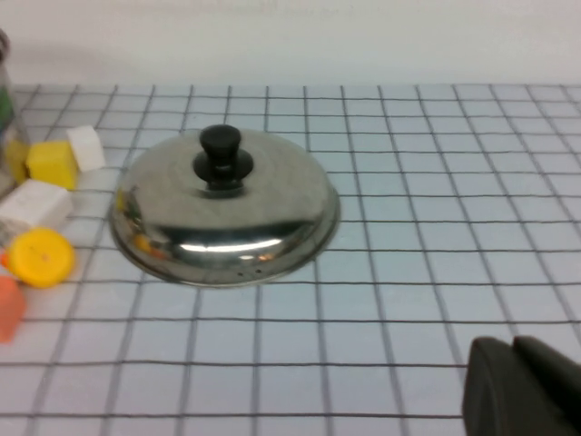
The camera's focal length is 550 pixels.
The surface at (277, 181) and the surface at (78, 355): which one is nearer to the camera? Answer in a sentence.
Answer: Weighing the surface at (277, 181) against the surface at (78, 355) for camera distance, the nearer is the surface at (78, 355).
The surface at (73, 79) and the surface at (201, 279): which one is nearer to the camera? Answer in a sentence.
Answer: Weighing the surface at (73, 79) against the surface at (201, 279) for camera distance, the nearer is the surface at (201, 279).
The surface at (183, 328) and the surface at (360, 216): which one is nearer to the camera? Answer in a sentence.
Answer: Weighing the surface at (183, 328) against the surface at (360, 216) for camera distance, the nearer is the surface at (183, 328).
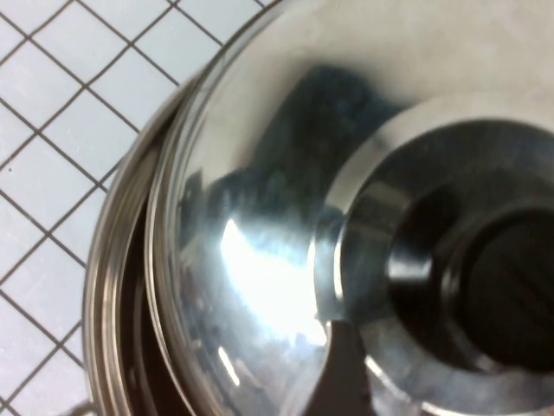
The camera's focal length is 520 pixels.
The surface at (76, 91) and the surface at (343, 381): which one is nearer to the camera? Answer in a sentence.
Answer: Weighing the surface at (76, 91) against the surface at (343, 381) for camera distance, the nearer is the surface at (343, 381).
